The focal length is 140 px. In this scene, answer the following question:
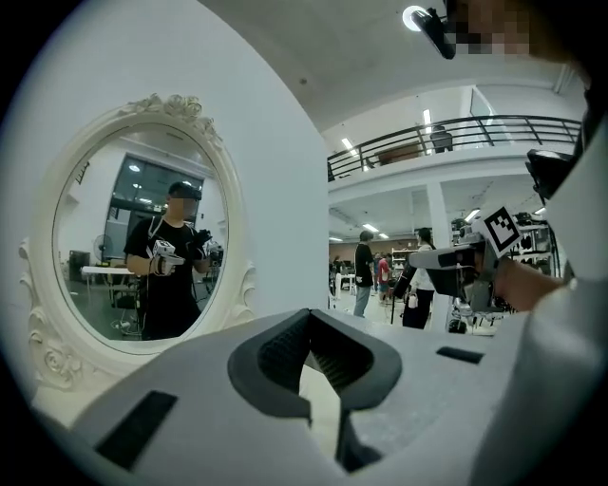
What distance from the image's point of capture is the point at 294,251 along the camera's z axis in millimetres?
603

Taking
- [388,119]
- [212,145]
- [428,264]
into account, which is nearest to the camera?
[428,264]

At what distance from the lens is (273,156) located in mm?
518

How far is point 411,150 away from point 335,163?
177.3 centimetres

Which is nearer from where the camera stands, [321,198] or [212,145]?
[212,145]

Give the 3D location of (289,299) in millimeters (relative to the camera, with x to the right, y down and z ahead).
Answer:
(-66, 239, 554)

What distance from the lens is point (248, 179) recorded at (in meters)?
0.426

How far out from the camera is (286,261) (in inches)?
21.93

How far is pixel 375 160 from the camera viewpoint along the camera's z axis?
8.939 feet

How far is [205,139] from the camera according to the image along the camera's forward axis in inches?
11.64

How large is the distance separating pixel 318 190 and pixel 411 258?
702mm

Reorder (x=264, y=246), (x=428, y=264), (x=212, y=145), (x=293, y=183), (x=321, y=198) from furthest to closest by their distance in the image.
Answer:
1. (x=321, y=198)
2. (x=293, y=183)
3. (x=264, y=246)
4. (x=212, y=145)
5. (x=428, y=264)

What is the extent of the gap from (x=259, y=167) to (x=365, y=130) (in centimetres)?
492.1

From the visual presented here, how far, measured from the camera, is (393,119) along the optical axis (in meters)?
2.970

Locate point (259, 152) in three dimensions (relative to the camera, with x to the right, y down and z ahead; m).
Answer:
(-0.167, -0.324, 0.463)

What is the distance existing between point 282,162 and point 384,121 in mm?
4713

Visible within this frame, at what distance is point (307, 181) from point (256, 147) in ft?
1.084

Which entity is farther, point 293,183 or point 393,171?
point 393,171

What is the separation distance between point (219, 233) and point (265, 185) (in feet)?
0.762

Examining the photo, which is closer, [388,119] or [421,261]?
[421,261]

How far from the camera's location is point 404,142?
2.278m

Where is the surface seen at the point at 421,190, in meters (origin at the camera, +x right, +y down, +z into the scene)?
(2.128, -0.930, 2.135)

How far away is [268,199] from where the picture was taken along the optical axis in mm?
495
